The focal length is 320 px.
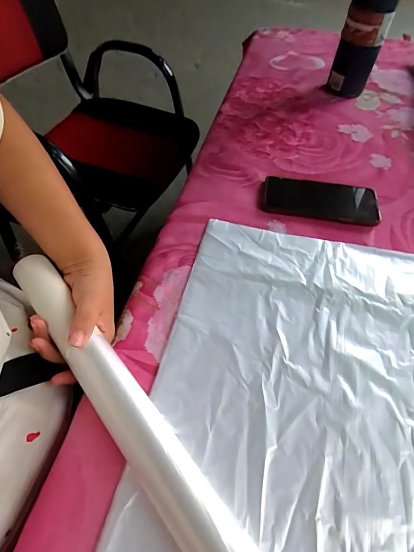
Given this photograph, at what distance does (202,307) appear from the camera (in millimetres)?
366

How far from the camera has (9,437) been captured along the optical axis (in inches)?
10.77

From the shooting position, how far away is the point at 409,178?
0.51 meters

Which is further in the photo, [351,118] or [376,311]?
[351,118]

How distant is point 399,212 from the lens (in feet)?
1.55

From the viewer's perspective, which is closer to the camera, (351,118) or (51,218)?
(51,218)

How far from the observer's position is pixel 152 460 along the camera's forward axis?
249 millimetres

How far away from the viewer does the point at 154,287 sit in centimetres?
38.5

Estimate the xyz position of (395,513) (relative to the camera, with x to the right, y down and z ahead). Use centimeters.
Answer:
(14.8, 18.6, 25.4)

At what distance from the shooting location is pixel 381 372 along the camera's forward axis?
0.32 metres

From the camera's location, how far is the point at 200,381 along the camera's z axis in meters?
0.31

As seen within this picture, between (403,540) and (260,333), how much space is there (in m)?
0.20

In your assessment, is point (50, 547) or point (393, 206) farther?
point (393, 206)

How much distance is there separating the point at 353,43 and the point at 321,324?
0.52m

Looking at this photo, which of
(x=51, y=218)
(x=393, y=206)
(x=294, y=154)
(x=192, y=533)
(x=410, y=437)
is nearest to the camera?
(x=192, y=533)

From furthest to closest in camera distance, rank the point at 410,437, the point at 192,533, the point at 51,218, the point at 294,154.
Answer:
1. the point at 294,154
2. the point at 51,218
3. the point at 410,437
4. the point at 192,533

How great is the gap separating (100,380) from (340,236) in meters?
0.34

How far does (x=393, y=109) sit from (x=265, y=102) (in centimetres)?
24.6

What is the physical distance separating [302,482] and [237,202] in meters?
0.35

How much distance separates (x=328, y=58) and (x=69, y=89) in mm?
1514

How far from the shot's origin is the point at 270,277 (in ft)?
1.29

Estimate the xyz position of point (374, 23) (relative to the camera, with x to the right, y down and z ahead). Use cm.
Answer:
(27.3, -41.4, 53.1)

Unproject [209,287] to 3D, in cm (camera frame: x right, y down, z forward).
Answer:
(0.3, 1.3, 38.8)
